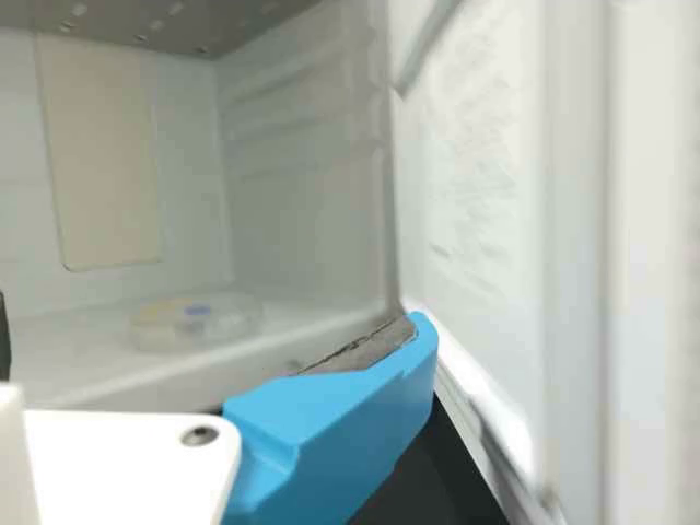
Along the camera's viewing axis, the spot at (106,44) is 48 centimeters out.
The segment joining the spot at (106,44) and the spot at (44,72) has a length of 7 centimeters.
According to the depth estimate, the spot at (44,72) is 45 centimeters from the camera.
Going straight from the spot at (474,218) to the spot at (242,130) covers 40 centimeters.
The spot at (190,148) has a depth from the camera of 55 centimeters.
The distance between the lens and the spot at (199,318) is 32 centimeters.
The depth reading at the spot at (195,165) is 55 centimeters.
